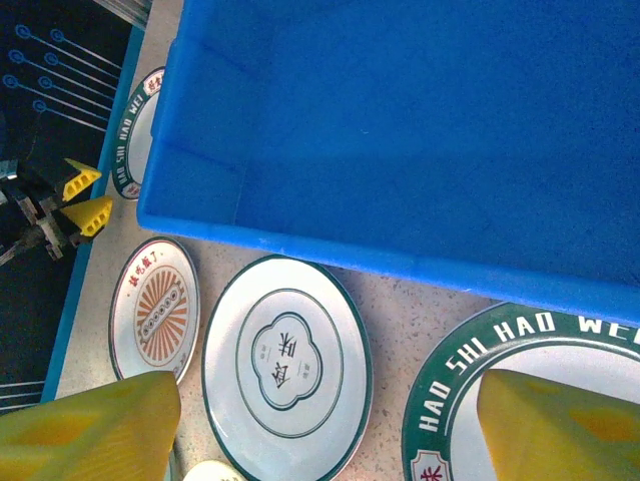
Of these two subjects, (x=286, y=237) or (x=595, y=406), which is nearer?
(x=595, y=406)

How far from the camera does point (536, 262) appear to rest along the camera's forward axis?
0.220m

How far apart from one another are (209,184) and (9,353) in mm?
496

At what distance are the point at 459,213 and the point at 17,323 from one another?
0.667 m

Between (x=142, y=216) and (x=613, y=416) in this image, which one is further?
(x=142, y=216)

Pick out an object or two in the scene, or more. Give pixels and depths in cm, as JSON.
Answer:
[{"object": "red sunburst", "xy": [155, 306], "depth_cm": 44.7}, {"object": "grey-white plate", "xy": [287, 362], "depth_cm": 31.7}]

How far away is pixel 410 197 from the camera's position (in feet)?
0.904

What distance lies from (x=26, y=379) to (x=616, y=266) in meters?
0.776

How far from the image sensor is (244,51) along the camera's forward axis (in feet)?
1.222

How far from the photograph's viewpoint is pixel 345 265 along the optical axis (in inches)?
7.47

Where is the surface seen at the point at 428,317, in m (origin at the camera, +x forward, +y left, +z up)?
(0.259, -0.072, -0.051)

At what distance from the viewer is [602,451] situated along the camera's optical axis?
56 mm

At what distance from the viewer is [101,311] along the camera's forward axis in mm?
540

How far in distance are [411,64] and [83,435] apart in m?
0.301

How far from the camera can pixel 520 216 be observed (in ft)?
0.751

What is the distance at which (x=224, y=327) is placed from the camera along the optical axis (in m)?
0.361

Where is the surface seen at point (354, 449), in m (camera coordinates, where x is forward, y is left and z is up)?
(0.253, -0.022, -0.136)

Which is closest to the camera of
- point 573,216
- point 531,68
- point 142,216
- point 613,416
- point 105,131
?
point 613,416
